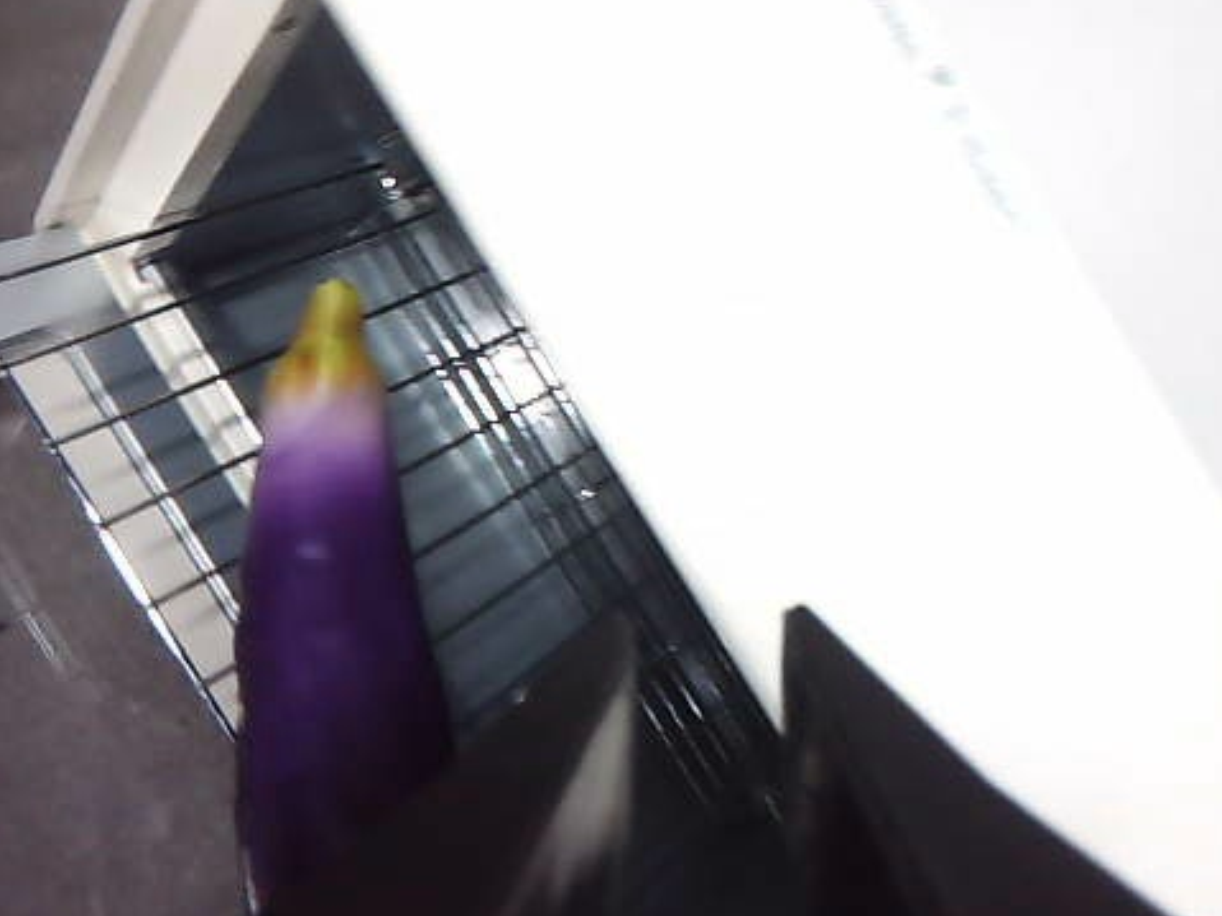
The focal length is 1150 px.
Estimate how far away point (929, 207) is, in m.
0.322
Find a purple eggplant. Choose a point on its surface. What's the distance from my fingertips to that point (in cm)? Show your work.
Where the fingertips would meet: pixel (713, 647), depth ≈ 12.3 cm
Purple eggplant: pixel (345, 725), depth ≈ 20.5 cm
Forward = object depth - fingertip depth = 20.5 - 12.3 = 8.2 cm
Right of the fingertips ≈ -6.5 cm
Down from the fingertips ≈ 3.3 cm
Distance = sqrt(forward^2 + right^2 + down^2) = sqrt(8.2^2 + (-6.5)^2 + 3.3^2) = 11.0 cm
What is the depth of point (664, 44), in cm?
27.7
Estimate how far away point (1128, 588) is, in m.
0.307
